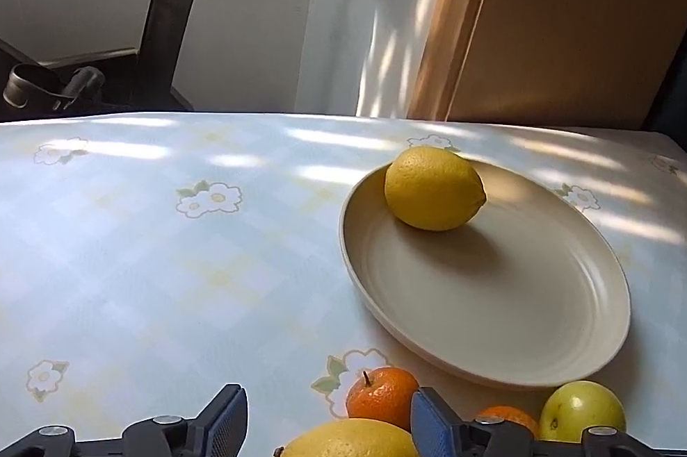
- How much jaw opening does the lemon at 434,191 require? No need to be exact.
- Around 6 centimeters across.
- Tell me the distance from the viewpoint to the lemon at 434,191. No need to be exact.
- The depth is 31 centimeters.
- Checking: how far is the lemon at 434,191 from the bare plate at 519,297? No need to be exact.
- I get 9 centimeters.
